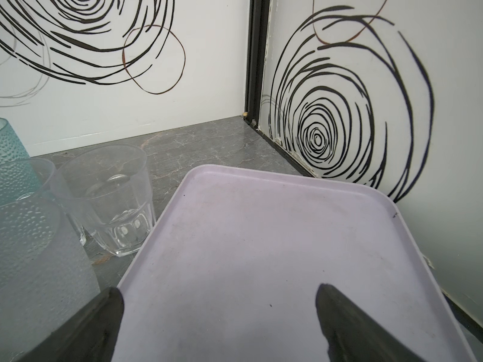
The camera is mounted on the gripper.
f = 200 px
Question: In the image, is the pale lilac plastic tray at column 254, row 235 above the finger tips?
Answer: Yes.

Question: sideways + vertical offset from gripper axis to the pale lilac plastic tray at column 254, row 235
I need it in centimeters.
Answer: Go 4.4 cm to the right and 7.3 cm down.

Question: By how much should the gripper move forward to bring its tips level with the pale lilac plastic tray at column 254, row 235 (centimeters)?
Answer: Roughly 12.1 cm.

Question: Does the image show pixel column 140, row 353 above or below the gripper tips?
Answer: Pixel column 140, row 353 appears below the gripper tips in the image.

